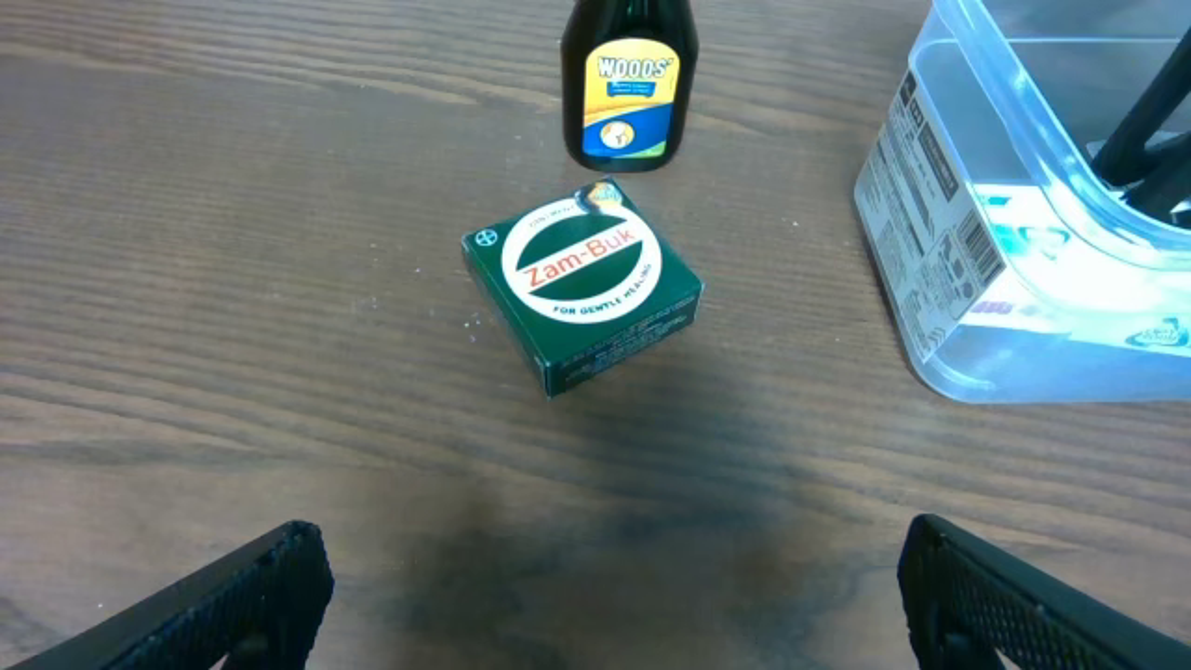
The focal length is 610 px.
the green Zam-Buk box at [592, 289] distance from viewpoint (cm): 21
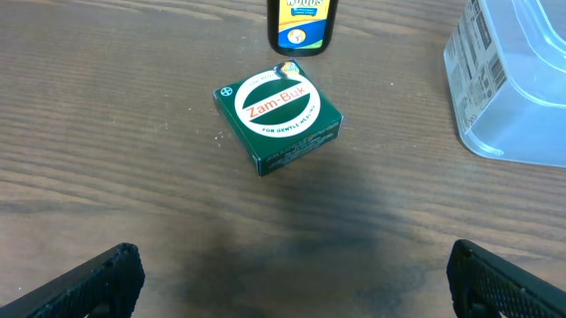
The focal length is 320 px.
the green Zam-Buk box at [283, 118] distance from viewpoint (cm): 21
